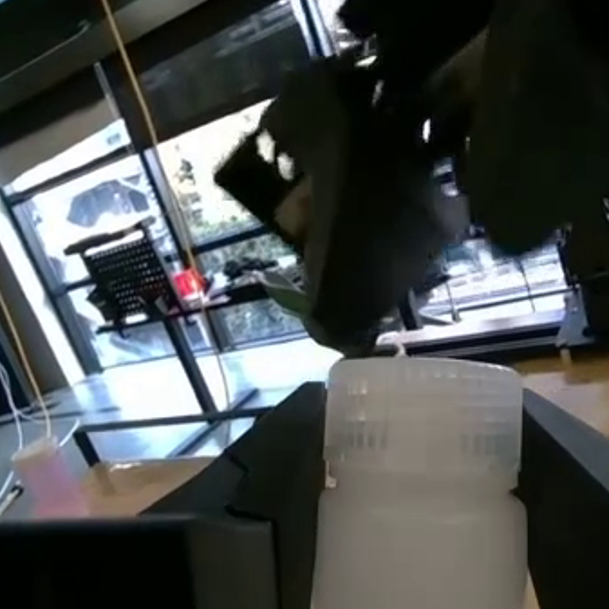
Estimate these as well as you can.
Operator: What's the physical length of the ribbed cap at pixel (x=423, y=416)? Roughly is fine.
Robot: 3 cm
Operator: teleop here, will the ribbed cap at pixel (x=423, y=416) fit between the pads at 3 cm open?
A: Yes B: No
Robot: A
